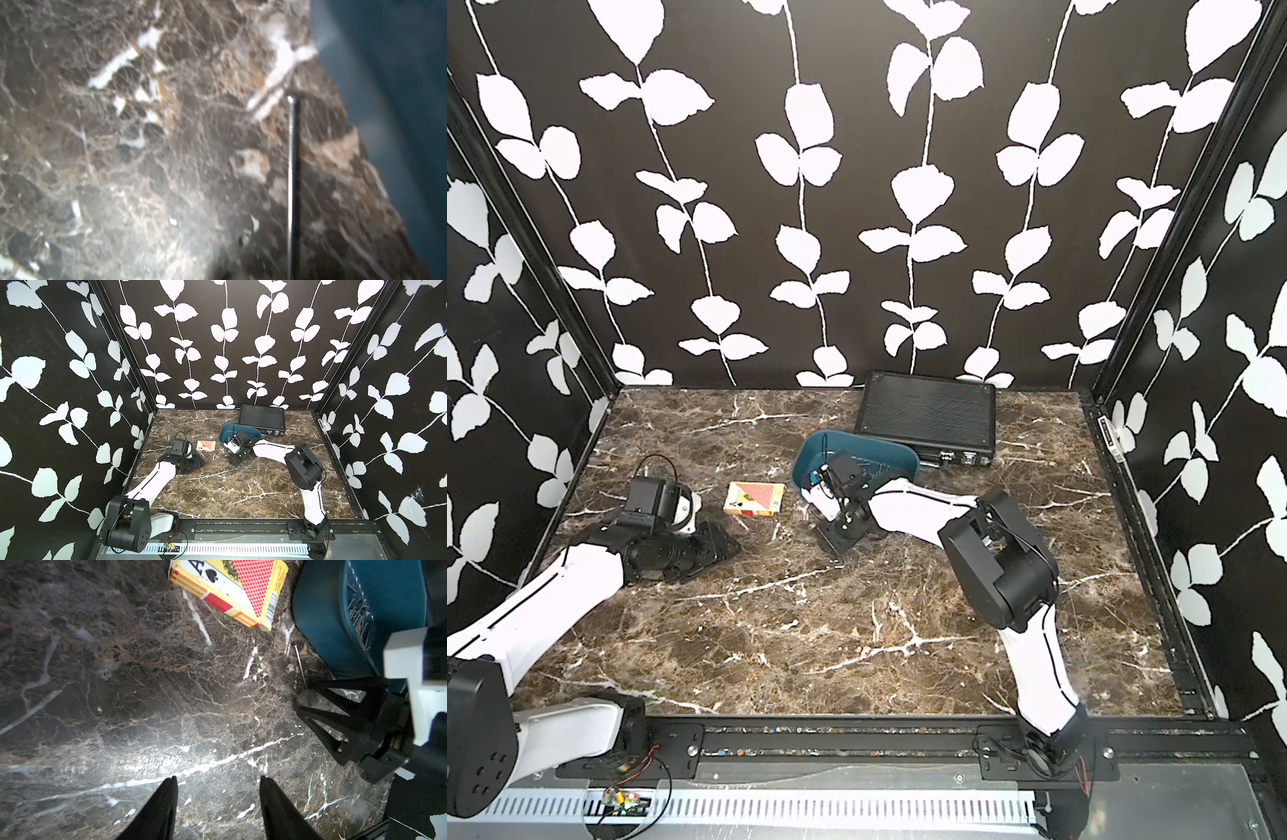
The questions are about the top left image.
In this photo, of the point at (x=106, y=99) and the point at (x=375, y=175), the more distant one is the point at (x=106, y=99).
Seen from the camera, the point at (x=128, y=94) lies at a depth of 12 centimeters.
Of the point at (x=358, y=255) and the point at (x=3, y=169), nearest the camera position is the point at (x=358, y=255).
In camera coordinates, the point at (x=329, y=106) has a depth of 9 centimeters.
